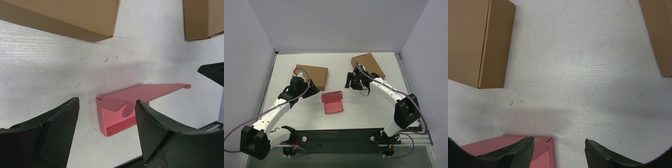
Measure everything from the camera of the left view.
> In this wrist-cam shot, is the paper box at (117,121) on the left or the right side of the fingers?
right
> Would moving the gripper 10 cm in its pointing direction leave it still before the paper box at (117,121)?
No
